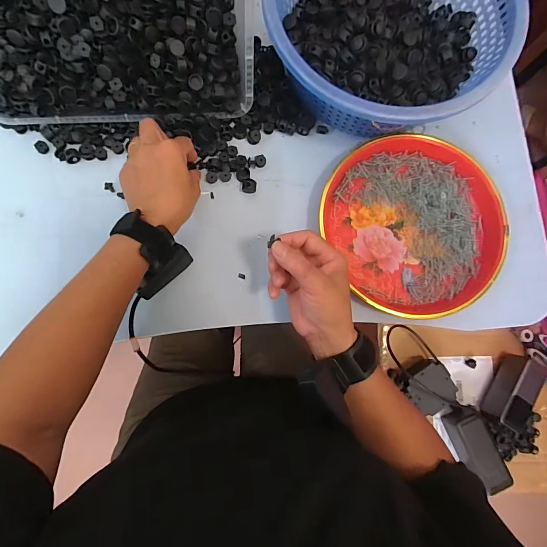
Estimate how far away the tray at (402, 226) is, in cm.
41.8
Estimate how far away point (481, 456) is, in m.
0.607
